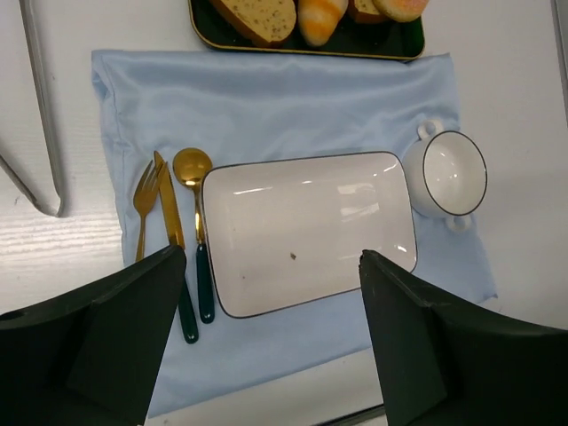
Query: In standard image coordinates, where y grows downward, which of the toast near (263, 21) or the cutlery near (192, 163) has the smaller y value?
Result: The toast
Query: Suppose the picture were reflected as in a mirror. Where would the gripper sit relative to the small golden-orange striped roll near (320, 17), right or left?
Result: Right
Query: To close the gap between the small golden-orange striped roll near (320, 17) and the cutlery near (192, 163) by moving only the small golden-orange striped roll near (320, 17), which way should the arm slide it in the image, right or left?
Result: Left
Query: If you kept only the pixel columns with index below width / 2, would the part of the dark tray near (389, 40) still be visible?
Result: No
